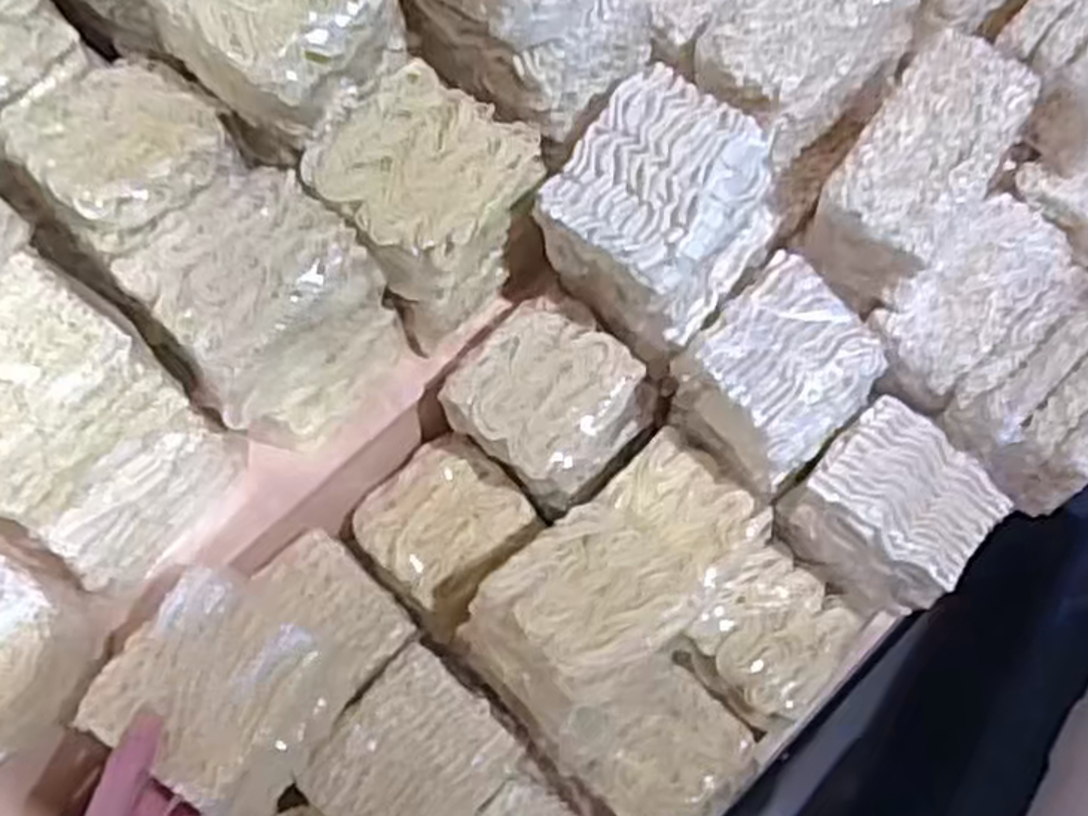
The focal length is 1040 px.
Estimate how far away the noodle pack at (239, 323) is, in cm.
68.8
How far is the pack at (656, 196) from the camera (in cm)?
71.0
